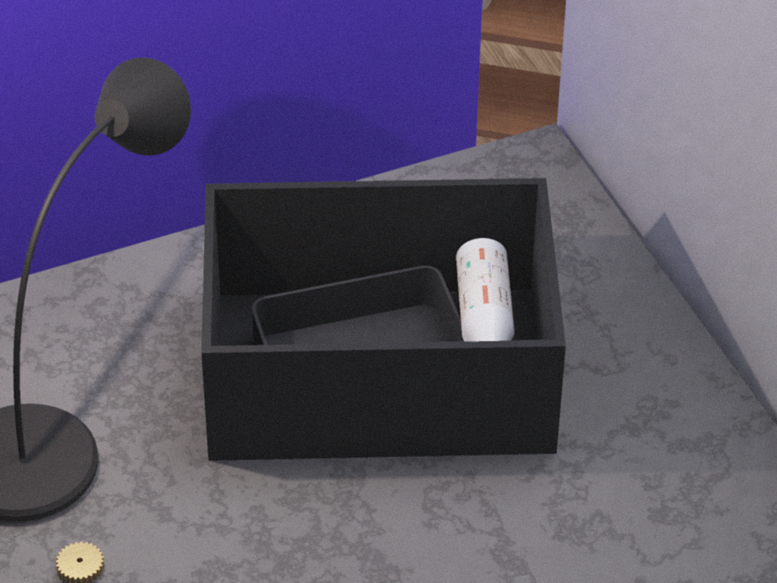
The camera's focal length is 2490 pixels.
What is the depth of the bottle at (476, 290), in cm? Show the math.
Physical span ≈ 5.5 cm
Edge pixels: (459, 292), (509, 288)
Span in the image = √((509 − 459)² + (292 − 288)²) = 50 px
Depth = focal length × physical span / span in the image = 2490 × 5.5 / 50 = 273.9 cm
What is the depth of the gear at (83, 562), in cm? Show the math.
Physical span ≈ 4.9 cm
Edge pixels: (56, 562), (103, 562)
Span in the image = 103 − 56 = 47 px
Depth = focal length × physical span / span in the image = 2490 × 4.9 / 47 = 259.6 cm
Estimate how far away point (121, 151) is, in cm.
316.9
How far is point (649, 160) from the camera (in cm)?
288.9
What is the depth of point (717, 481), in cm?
269.0
